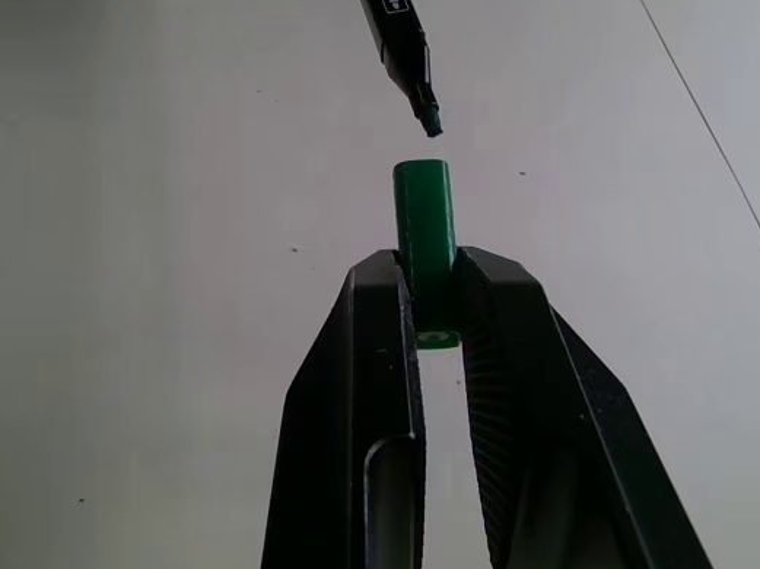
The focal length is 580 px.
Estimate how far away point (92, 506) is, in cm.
13.1
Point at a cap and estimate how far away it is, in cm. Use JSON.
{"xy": [423, 235], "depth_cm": 9.8}
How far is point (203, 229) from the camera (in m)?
0.178
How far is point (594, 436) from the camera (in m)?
0.060
